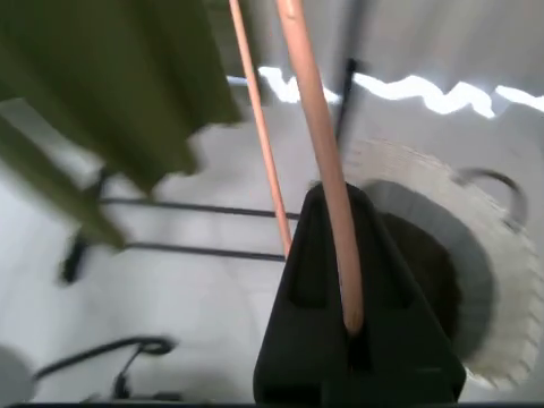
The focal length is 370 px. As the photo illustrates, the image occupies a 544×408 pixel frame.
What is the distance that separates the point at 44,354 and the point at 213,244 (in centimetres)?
54.6

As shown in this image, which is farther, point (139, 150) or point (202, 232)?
point (202, 232)

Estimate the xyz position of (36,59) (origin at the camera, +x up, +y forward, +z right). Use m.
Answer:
(0.168, 0.447, -0.272)

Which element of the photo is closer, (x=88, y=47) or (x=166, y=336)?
(x=88, y=47)

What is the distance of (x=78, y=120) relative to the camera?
538 millimetres

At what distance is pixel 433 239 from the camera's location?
101.1cm

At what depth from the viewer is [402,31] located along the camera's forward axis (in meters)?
1.138

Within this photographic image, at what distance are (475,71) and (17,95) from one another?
4.382ft

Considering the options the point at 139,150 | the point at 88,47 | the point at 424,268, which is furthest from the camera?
the point at 424,268

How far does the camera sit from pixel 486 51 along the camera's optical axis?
1.161 m

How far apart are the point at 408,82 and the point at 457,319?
0.861m

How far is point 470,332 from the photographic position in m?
0.848

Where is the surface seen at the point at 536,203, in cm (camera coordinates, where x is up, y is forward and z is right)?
(0.2, 125.9, 97.0)

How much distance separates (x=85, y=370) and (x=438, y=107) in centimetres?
148.2

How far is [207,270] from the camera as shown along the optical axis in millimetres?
1160

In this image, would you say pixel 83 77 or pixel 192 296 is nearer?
pixel 83 77

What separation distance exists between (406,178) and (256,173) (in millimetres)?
568

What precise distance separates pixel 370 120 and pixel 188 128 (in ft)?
2.935

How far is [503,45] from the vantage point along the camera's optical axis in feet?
3.719

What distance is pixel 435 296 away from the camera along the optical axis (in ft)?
3.198

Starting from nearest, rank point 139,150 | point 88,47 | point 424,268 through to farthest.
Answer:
point 88,47, point 139,150, point 424,268

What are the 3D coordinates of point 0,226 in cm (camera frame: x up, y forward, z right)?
(-7.1, 124.9, -87.1)

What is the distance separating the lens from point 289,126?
1.372m
